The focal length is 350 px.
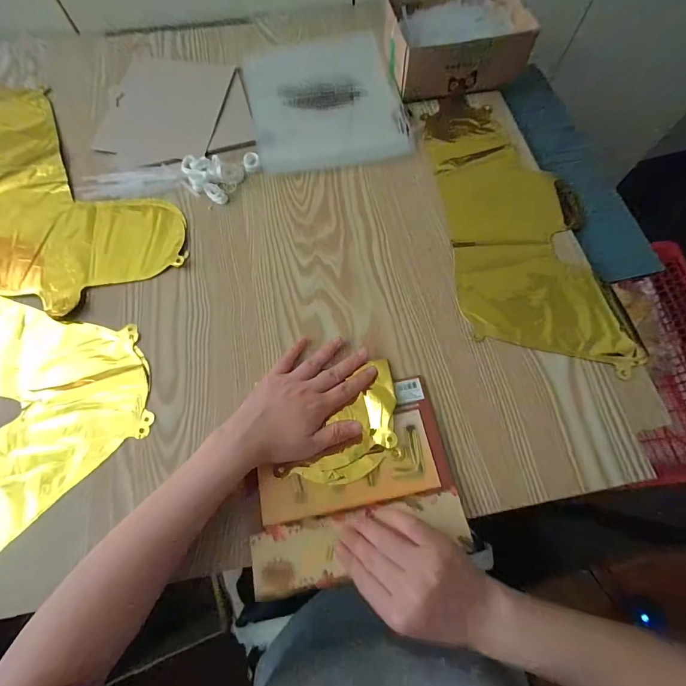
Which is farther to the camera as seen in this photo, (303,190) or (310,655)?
(303,190)

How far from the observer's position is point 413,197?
45.6 cm

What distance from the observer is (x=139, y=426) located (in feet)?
1.167

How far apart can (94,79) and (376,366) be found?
0.624 m

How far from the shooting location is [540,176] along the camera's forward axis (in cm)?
46.7

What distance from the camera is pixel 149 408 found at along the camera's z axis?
363mm

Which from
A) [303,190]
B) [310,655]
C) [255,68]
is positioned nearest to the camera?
[310,655]

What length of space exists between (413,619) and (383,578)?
0.105ft

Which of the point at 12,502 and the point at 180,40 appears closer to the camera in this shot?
the point at 12,502

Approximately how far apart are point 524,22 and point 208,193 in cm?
49.8

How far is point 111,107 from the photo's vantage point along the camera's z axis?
1.693 feet

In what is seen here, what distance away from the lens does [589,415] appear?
1.161 feet

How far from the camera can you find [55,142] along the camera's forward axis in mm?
498

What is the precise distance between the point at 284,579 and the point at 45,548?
0.739 ft

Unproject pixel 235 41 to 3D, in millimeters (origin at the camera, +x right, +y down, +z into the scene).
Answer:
(-176, -494, 572)

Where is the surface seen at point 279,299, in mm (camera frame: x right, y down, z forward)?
(-74, -52, 408)

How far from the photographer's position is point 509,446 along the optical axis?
0.347m

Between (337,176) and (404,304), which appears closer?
(404,304)

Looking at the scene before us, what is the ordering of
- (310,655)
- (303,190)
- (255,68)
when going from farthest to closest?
(255,68)
(303,190)
(310,655)

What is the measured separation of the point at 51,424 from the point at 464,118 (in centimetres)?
64.7

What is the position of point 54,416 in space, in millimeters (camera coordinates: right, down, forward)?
(-301, 77, 363)

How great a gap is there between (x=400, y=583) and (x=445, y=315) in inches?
10.29

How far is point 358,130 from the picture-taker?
499mm
